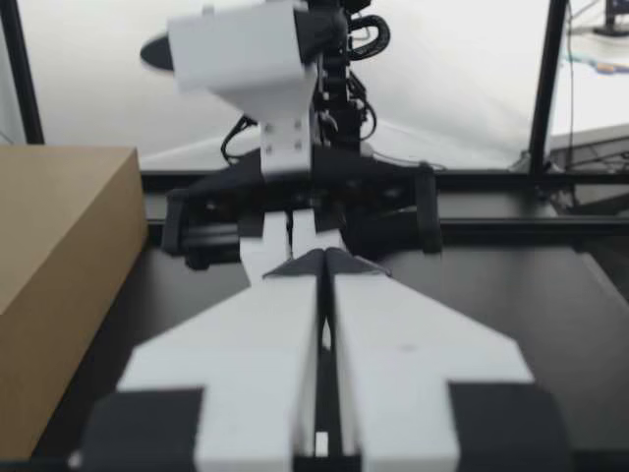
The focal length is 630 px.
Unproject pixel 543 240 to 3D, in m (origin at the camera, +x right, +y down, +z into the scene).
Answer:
(0.257, 0.009, 0.769)

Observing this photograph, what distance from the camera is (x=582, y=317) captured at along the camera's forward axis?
631 mm

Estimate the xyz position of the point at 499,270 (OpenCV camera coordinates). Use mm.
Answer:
(187, 43, 710)

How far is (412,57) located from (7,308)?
2.426ft

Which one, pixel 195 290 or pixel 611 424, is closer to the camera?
pixel 611 424

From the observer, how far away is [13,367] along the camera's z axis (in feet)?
1.471

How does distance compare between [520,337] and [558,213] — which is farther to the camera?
[558,213]

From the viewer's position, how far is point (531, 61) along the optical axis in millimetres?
939

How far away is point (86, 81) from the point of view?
91.5cm

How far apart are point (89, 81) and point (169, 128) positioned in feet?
0.455

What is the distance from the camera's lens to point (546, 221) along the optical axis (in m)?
0.782

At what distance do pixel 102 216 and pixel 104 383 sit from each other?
0.548 feet

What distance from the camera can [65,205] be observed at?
58.5cm

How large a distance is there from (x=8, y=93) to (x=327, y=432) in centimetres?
66.0

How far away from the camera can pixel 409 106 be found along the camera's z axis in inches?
41.13

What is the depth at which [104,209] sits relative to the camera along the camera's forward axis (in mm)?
626

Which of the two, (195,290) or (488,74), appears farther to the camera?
(488,74)

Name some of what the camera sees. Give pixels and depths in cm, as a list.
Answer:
- box [59,276]: 52.0 cm
